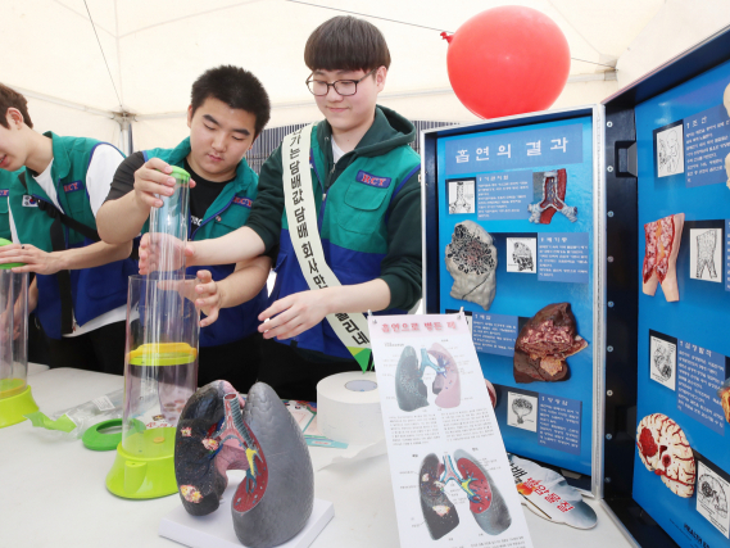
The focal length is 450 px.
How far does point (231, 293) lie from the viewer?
1.18 metres

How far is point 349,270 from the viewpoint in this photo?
119 cm

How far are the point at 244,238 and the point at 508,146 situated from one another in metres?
0.70

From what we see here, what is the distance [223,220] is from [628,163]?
1.12 metres

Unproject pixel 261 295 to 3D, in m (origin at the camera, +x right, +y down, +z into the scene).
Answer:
(-0.36, 0.08, 1.55)

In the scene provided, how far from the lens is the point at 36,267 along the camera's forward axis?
1.18 m

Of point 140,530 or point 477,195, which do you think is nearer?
point 140,530

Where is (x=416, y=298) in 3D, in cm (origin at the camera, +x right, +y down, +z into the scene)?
(13, 6, 110)

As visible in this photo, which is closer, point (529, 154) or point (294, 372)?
point (529, 154)

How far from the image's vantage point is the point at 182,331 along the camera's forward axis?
81 cm

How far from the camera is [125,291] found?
5.05 feet

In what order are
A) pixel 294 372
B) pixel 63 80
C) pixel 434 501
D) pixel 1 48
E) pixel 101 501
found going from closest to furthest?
pixel 434 501 → pixel 101 501 → pixel 294 372 → pixel 1 48 → pixel 63 80

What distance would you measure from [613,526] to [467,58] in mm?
834

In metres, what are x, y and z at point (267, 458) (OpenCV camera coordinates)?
(-0.13, 0.24, 0.57)

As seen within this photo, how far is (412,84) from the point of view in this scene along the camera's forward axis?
3783 millimetres

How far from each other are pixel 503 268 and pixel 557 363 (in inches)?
7.4

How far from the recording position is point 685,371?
24.2 inches

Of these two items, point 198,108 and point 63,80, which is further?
point 63,80

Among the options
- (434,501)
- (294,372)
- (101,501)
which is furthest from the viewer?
(294,372)

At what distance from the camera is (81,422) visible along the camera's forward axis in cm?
98

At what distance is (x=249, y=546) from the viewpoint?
0.60 meters

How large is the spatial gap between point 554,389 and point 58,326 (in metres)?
1.63

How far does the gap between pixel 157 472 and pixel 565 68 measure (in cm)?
104
